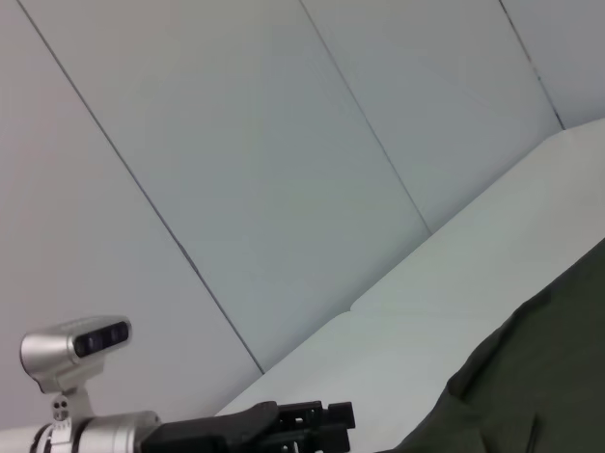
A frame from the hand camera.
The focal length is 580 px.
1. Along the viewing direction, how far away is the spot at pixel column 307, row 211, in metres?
Estimated at 0.944 m.
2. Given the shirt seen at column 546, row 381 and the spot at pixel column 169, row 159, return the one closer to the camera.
Closer: the shirt seen at column 546, row 381
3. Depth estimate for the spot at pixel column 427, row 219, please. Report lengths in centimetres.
Depth: 103.9 cm.
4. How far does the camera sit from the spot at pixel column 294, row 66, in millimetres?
944 mm, roughly.
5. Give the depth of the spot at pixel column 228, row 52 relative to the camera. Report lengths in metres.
About 0.900 m from the camera.
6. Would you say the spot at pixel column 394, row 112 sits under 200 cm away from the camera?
Yep
